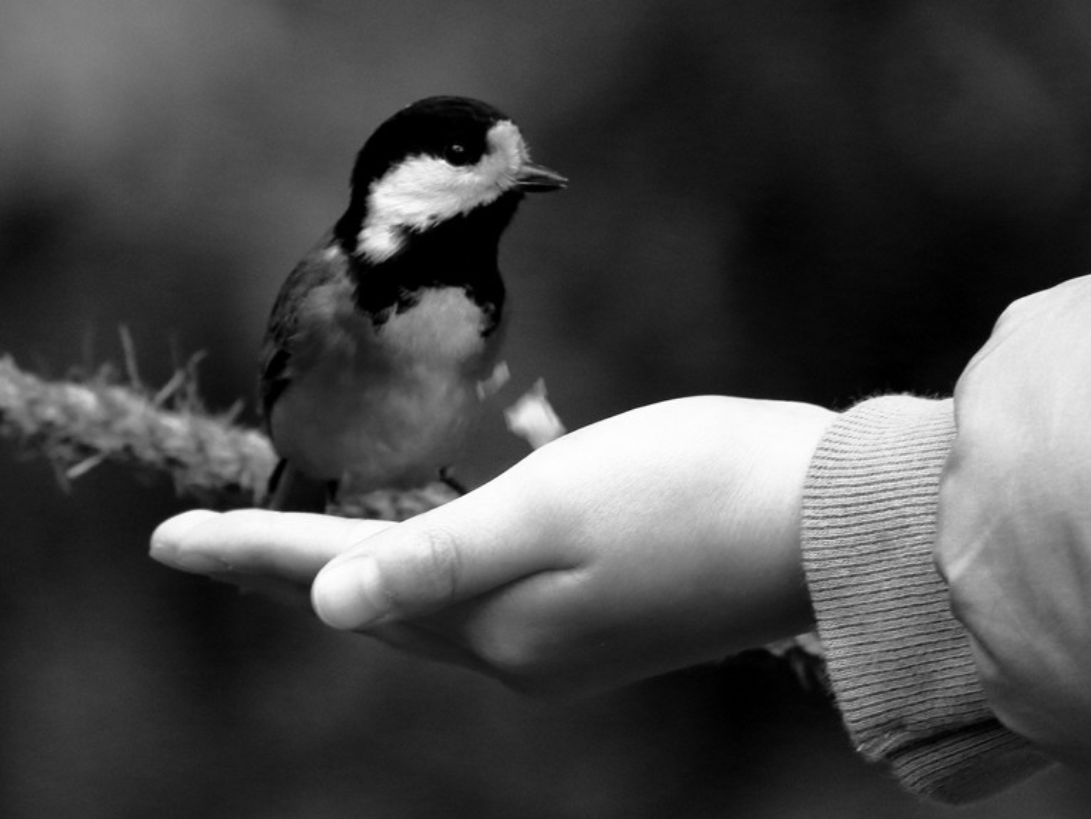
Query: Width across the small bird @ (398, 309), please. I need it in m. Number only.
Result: 0.048
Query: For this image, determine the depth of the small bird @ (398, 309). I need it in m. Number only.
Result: 0.575
